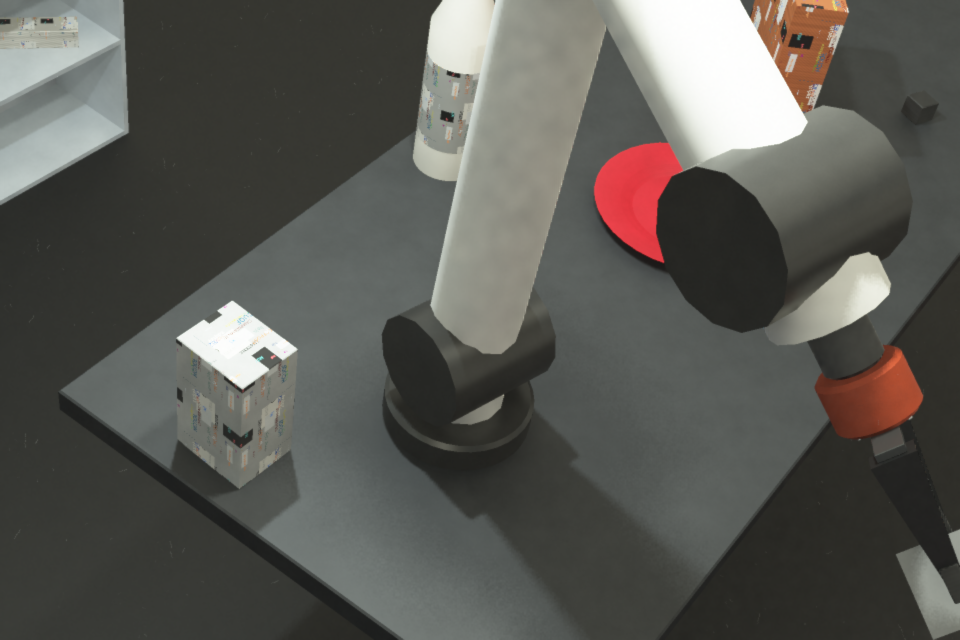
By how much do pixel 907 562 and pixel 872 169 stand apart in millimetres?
266

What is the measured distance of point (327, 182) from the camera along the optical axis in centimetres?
281.7

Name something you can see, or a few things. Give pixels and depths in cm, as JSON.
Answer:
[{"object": "box", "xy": [235, 393], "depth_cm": 128.8}]

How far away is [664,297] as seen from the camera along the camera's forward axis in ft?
5.334

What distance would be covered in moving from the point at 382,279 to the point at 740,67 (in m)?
0.702

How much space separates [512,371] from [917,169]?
0.723m

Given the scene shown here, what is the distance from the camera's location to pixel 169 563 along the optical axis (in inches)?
86.48

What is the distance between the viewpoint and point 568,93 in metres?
1.132

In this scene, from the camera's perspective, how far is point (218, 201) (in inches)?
107.95

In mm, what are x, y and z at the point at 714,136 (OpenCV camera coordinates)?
(146, -114, 945)

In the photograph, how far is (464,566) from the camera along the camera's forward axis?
4.430 feet

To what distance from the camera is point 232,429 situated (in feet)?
4.346

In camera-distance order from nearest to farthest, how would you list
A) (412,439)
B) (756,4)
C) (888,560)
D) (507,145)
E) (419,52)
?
1. (507,145)
2. (412,439)
3. (756,4)
4. (888,560)
5. (419,52)

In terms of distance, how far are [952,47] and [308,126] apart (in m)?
1.308

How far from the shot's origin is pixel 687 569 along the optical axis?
138.0cm

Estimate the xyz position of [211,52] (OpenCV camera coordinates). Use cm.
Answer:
(-53.8, -53.6, 304.2)

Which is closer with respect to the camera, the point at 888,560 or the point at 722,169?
the point at 722,169

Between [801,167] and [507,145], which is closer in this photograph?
[801,167]
